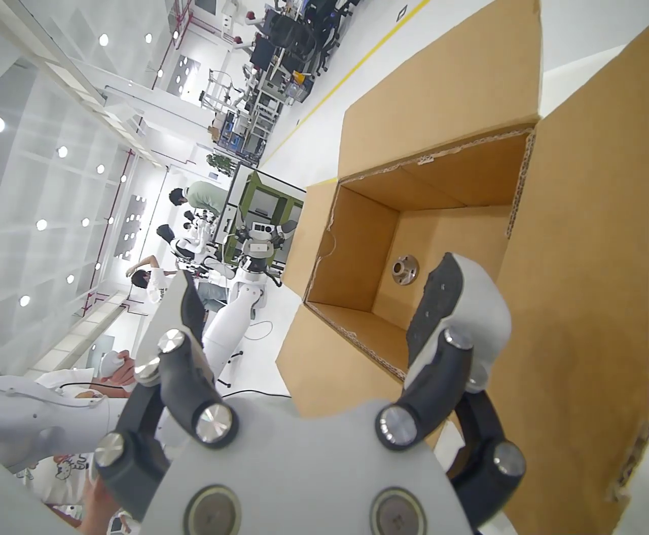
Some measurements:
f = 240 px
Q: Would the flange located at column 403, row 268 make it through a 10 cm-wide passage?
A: Yes.
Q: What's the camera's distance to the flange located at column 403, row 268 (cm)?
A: 42.2 cm.
